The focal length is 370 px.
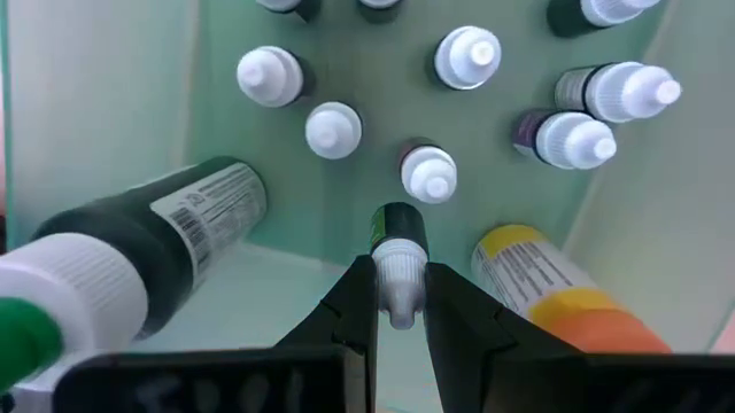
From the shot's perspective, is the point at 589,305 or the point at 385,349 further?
the point at 385,349

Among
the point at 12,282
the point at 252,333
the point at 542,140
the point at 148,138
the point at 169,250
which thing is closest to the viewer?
the point at 12,282

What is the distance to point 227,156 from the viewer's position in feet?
0.499

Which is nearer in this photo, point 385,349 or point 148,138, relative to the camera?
point 148,138

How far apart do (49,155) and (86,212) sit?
0.106 meters

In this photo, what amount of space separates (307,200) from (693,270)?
0.173 m

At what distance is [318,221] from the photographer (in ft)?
0.527

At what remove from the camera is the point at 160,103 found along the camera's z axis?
0.483ft

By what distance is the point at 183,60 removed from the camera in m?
0.142

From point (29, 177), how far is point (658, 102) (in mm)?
233

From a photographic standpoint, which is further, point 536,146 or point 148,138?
point 148,138

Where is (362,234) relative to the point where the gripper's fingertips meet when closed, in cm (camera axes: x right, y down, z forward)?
(-1.4, -0.8, 5.2)

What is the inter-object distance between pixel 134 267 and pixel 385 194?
0.324ft

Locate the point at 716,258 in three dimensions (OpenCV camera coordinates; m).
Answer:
(0.151, 0.021, 0.161)

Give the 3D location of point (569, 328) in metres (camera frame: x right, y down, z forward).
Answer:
(0.049, 0.029, 0.092)

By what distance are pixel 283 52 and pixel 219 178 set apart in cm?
4.6

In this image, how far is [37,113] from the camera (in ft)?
0.491

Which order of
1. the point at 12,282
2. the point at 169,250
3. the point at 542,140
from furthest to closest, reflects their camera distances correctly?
the point at 542,140
the point at 169,250
the point at 12,282

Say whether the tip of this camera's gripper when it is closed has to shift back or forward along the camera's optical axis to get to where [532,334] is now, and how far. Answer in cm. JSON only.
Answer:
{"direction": "back", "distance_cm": 4.5}

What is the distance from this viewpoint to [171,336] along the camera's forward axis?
180mm

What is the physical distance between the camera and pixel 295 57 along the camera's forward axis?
12.0 cm

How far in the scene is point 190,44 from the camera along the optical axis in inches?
5.54

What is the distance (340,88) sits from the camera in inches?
5.68

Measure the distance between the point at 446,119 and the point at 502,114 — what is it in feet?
0.073

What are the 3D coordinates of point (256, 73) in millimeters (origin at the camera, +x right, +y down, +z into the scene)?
(-31, -38, 102)

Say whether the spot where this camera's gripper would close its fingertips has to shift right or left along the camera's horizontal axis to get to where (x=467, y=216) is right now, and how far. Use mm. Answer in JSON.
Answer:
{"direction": "right", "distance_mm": 31}

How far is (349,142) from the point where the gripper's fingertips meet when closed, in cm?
4.2
